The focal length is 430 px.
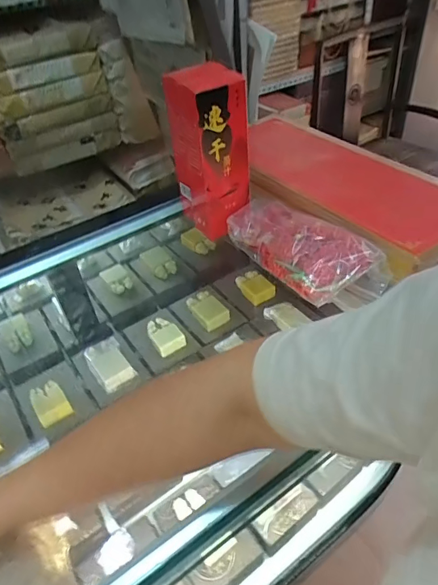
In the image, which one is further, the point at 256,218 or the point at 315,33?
the point at 315,33

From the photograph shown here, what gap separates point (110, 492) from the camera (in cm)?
31.6

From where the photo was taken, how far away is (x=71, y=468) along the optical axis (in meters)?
0.307

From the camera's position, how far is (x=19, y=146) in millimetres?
1107

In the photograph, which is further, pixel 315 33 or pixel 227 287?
pixel 315 33

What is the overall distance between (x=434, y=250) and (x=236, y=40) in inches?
19.05

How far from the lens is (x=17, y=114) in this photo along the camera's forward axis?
1.064 metres

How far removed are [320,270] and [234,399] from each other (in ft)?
0.863

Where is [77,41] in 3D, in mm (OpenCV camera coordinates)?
(-342, -606, 1038)

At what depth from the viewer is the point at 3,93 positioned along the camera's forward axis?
3.368ft

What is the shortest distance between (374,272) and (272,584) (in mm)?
426

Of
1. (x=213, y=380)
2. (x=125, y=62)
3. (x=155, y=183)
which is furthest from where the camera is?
(x=155, y=183)

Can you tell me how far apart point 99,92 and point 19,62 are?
0.638 ft

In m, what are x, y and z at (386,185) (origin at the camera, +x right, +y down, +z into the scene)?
(0.252, -0.161, 0.645)

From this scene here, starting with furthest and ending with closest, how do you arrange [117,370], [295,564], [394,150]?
[394,150] > [117,370] > [295,564]

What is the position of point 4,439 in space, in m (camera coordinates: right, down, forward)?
(-0.349, 0.238, 0.698)

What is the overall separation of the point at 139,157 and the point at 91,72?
29.0 centimetres

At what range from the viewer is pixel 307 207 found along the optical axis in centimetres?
60.7

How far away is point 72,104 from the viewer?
111.4 centimetres

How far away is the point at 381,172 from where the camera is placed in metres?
0.647

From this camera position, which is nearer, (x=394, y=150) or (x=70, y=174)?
(x=70, y=174)

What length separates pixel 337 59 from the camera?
1710 mm

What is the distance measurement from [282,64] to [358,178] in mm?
1397
